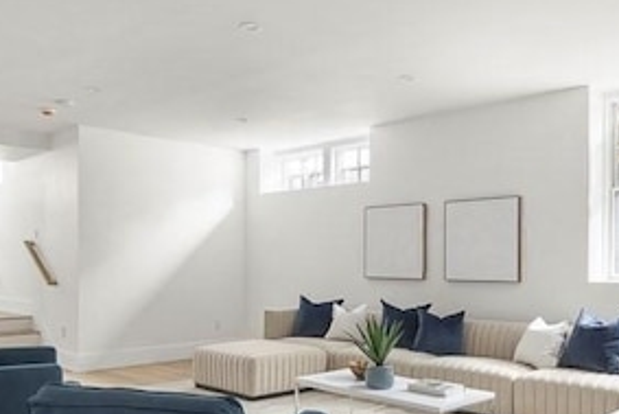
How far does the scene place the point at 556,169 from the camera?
18.5 feet

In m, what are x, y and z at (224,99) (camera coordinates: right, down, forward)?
(-0.77, -0.93, 5.99)

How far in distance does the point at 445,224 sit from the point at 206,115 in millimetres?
2572

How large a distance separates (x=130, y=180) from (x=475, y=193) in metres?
3.82

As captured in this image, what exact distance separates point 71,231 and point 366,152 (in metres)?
3.40

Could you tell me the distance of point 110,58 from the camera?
485 cm

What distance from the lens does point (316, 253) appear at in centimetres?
770

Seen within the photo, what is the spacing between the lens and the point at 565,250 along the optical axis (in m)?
5.53

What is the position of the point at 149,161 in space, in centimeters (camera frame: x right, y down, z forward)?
(-186, -50, 769)

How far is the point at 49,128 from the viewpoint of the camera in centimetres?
734

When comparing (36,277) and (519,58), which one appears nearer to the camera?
(519,58)

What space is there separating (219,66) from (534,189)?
288 centimetres

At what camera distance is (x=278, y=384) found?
18.1 feet

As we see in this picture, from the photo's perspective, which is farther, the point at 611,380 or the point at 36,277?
the point at 36,277

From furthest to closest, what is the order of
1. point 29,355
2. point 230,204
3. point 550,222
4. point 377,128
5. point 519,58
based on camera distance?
point 230,204, point 377,128, point 550,222, point 519,58, point 29,355

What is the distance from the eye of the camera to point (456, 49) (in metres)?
4.62

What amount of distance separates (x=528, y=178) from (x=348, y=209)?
2167 mm

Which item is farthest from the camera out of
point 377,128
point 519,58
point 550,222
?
point 377,128

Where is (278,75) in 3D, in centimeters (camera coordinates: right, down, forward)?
(-24, -99, 522)

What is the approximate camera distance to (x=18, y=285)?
820 centimetres

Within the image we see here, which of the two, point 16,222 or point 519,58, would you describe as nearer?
point 519,58

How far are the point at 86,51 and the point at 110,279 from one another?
3.20 metres

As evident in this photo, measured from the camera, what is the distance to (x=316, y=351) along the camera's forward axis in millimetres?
5823
